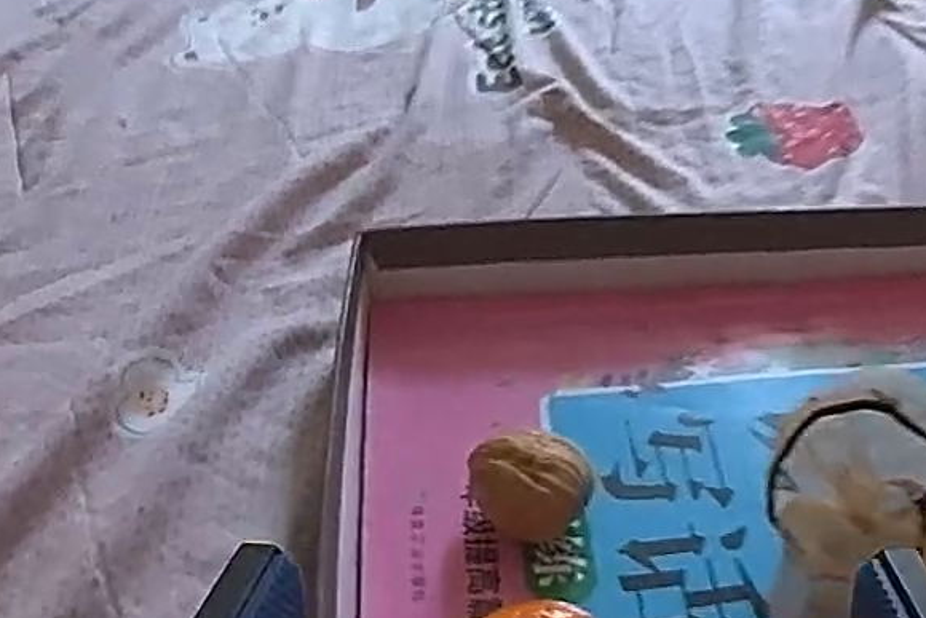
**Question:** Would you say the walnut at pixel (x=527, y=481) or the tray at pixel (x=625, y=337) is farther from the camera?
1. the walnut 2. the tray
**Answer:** 2. the tray

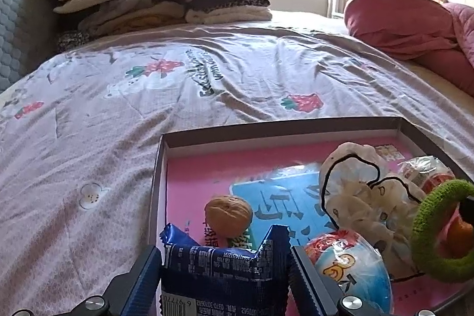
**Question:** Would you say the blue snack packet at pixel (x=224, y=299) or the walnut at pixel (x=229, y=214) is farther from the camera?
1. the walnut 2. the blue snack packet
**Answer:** 1. the walnut

